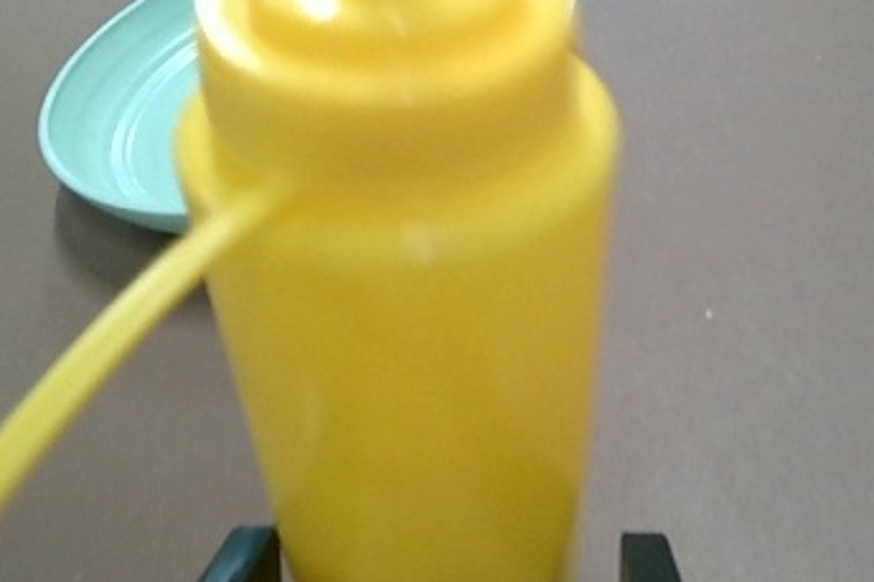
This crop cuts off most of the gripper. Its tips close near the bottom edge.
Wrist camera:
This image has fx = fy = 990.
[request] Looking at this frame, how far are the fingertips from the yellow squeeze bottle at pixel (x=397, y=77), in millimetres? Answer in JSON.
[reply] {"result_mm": 106}
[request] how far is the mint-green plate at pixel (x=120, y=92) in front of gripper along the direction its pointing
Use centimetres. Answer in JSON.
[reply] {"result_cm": 22.9}
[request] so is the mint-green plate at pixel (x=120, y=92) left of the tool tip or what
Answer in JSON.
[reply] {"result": true}
